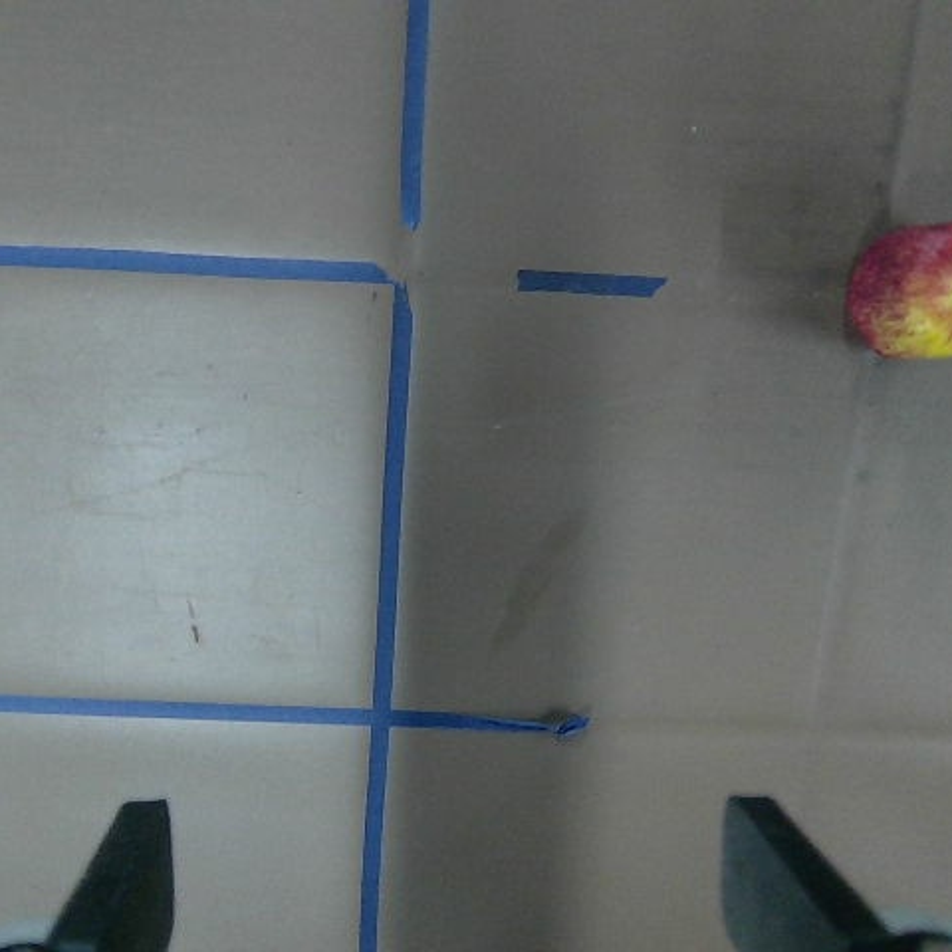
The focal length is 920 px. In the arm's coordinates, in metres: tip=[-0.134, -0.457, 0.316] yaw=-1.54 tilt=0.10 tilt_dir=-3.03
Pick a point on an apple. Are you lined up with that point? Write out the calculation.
Apple: at (929, 292)
Going straight down, the gripper lands at: (400, 463)
Offset right in the picture ≈ 0.232 m
Offset up in the picture ≈ 0.085 m
Picture right, in the arm's axes = (cos(yaw), sin(yaw)) = (cos(-1.54), sin(-1.54)) = (0.031, -1.000)
Picture up, in the arm's axes = (-sin(yaw), cos(yaw)) = (1.000, 0.031)
Move = offset right × picture right + offset up × picture up = 0.232 × (0.031, -1.000) + 0.085 × (1.000, 0.031) = (0.092, -0.229) m
New position = tip + move = (-0.134, -0.457) + (0.092, -0.229) = (-0.042, -0.686) m
Distance to move = √(0.092² + (-0.229)²) = 0.247 m
Lined up (within 0.02 m)? 0.247 ≥ 0.02, so no
